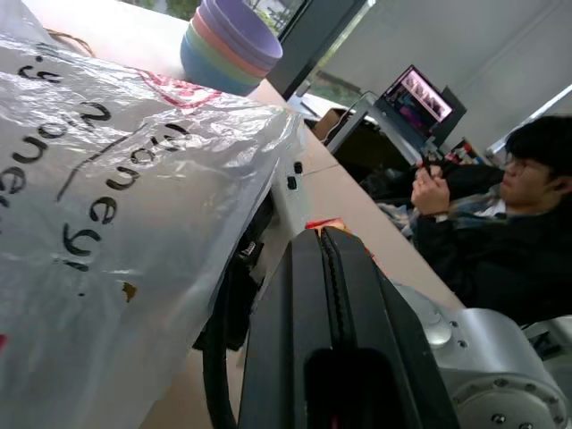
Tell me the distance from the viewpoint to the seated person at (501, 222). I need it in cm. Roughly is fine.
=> 90
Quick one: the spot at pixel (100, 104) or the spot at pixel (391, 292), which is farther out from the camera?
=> spot at pixel (100, 104)
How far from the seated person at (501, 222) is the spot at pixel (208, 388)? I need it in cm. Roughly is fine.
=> 98
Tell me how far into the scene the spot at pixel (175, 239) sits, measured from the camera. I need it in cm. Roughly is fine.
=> 10
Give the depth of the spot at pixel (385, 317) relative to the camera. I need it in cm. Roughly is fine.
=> 6
